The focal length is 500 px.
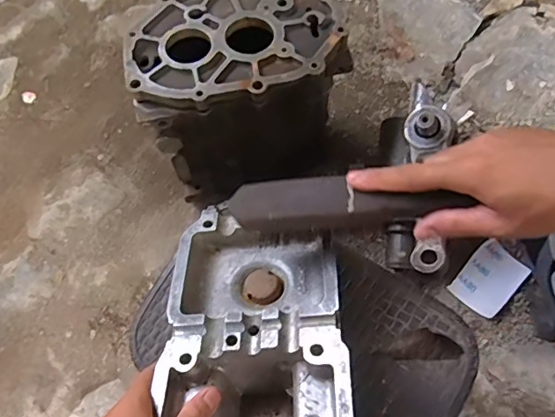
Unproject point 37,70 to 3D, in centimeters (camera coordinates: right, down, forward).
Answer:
(-44.5, -25.3, 93.4)

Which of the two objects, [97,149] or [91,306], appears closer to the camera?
[91,306]

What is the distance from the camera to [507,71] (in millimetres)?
818

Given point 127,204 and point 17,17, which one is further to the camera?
point 17,17

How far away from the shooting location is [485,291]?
2.298ft

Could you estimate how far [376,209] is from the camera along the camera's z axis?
1.193 ft

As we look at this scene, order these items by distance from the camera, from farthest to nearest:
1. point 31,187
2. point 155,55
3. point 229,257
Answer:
point 31,187 > point 155,55 > point 229,257

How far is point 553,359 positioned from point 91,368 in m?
0.649

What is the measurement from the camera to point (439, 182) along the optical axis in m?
0.342

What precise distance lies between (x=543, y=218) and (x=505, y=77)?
1.891ft

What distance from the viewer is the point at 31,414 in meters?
0.705

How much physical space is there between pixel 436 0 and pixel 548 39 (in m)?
0.192

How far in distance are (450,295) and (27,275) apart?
2.131 ft

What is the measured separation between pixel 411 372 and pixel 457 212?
0.140 meters

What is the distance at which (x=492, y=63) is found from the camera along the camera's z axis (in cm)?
82.4

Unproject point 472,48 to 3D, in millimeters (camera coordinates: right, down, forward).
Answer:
(321, -262, 842)

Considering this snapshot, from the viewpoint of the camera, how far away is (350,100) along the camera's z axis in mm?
865

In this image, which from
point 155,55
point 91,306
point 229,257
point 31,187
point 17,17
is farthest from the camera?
point 17,17

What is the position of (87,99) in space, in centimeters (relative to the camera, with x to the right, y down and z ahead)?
(-34.3, -19.5, 90.6)

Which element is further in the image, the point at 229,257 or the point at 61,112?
the point at 61,112

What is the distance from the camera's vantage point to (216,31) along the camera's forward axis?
628 millimetres

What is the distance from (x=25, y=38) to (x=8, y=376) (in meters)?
0.621

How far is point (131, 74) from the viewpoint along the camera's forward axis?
1.968ft
